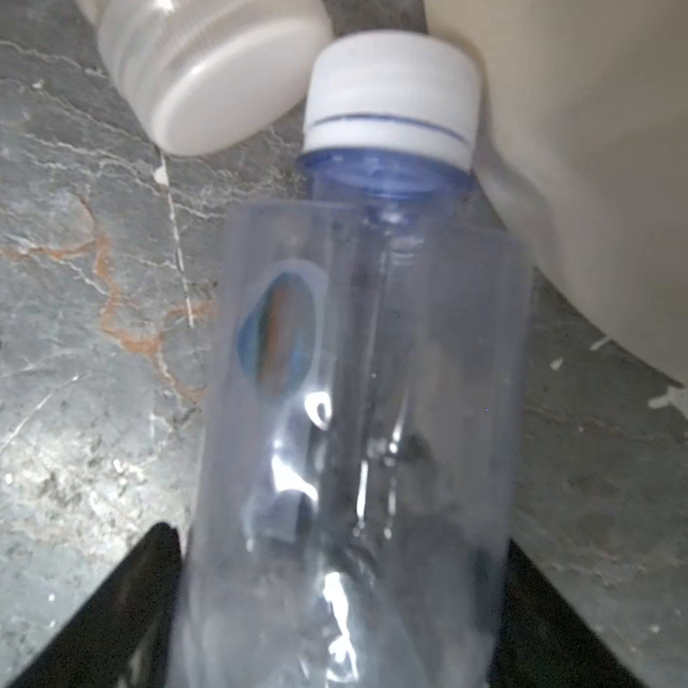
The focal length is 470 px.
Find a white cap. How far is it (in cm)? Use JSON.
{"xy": [395, 86], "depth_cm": 7.4}
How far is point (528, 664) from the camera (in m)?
0.066
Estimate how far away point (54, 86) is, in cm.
11.7
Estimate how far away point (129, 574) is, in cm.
7.8
